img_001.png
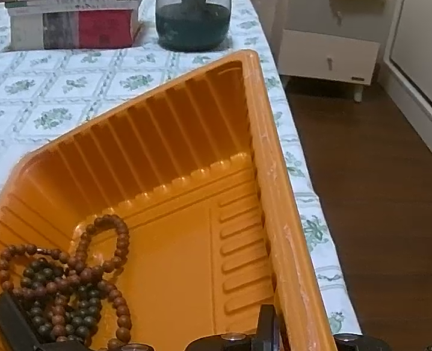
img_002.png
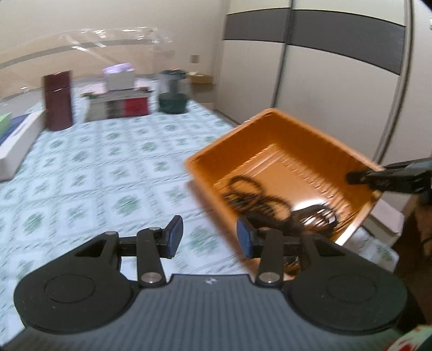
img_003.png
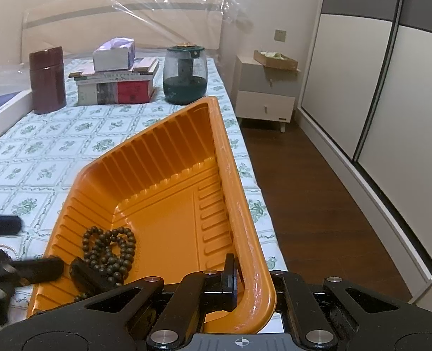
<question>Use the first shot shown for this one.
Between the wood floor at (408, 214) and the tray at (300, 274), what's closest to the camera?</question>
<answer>the tray</answer>
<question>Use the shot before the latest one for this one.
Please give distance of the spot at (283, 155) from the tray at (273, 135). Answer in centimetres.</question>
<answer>roughly 4.8cm</answer>
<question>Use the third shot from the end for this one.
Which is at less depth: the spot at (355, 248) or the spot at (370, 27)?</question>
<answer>the spot at (355, 248)</answer>
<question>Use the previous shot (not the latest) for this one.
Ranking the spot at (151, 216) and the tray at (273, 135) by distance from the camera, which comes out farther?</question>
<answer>the tray at (273, 135)</answer>
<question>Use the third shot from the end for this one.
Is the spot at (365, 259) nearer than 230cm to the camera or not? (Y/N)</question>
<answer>Y</answer>
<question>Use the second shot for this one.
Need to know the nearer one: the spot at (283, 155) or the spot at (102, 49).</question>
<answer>the spot at (283, 155)</answer>
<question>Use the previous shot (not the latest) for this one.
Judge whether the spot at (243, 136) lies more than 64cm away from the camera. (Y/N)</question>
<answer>N</answer>
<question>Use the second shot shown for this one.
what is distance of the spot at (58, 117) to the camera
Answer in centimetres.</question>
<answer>roughly 48.4cm</answer>
